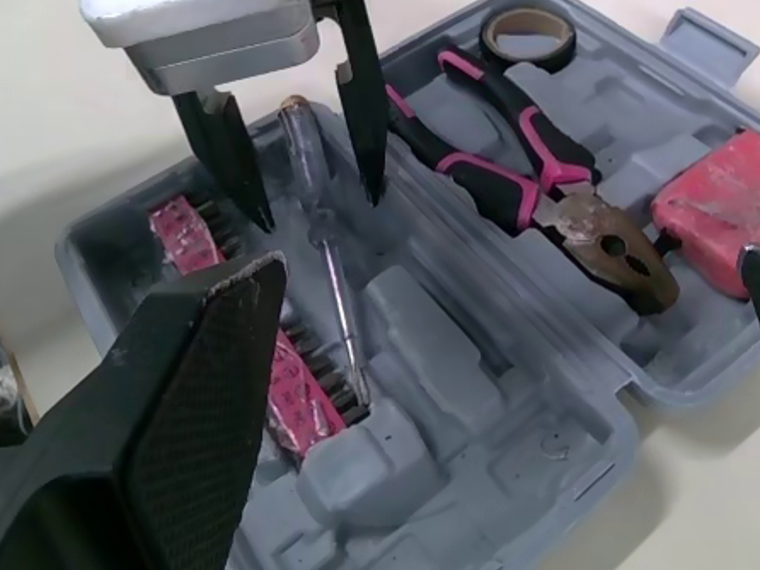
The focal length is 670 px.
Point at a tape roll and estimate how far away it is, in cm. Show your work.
Position in the image: (523, 21)
Endpoints: (481, 33), (575, 43)
Size in the image = √((575 − 481)² + (43 − 33)²) = 95 px
True size ≈ 4.3 cm
Distance from the camera = focal length × true size ÷ size in the image = 670 × 4.3 ÷ 95 = 30.3 cm
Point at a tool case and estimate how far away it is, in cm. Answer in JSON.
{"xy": [496, 436], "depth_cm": 20.3}
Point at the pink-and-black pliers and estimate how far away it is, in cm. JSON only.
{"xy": [558, 203], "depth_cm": 24.7}
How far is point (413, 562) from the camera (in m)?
0.185
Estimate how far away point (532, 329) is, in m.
0.219
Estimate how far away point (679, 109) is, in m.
0.274
